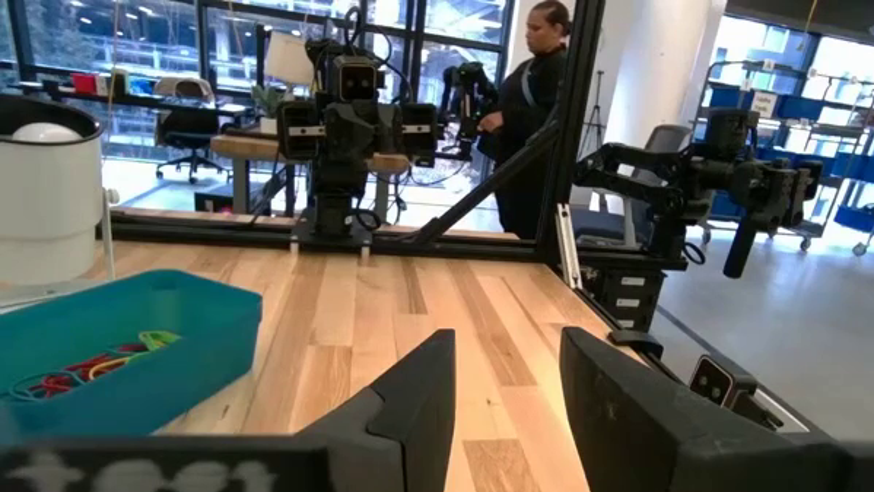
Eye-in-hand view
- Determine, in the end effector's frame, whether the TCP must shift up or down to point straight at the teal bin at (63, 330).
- down
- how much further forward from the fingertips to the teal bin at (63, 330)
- 0.239 m
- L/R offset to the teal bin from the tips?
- left 0.339 m
